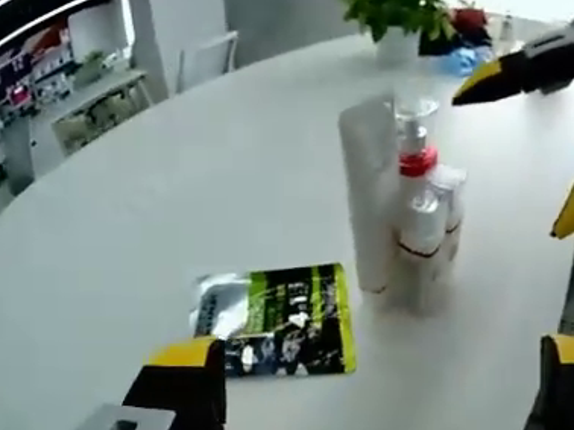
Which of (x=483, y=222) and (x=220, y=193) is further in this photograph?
(x=220, y=193)

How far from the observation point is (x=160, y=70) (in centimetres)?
239.5

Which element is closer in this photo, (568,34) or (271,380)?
(568,34)

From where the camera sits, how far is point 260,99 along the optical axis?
2.612ft

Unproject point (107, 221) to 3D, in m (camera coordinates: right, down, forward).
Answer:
(-0.318, 0.013, 0.497)

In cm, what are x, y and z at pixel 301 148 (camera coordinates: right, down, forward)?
(2.3, -11.2, 53.6)

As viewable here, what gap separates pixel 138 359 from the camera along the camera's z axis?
11.17 inches

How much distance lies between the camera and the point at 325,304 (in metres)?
0.289

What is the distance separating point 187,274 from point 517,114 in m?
0.663

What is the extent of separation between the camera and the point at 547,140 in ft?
1.378

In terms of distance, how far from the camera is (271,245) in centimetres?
36.9

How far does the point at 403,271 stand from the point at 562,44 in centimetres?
20.7

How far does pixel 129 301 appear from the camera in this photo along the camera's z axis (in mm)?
347

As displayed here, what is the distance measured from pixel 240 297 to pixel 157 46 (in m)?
2.613

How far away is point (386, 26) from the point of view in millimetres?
796

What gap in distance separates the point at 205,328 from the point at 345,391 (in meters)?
0.146

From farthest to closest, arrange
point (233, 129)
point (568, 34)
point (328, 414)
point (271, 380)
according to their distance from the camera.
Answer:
point (233, 129), point (271, 380), point (328, 414), point (568, 34)

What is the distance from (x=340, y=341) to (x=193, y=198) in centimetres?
32.3

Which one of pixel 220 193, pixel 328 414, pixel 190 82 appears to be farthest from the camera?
pixel 190 82

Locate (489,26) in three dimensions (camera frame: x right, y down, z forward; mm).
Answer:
(904, -913, 1109)

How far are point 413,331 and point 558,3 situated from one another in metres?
2.171

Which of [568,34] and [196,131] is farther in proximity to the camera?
[196,131]

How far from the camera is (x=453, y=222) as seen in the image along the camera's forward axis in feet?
0.699
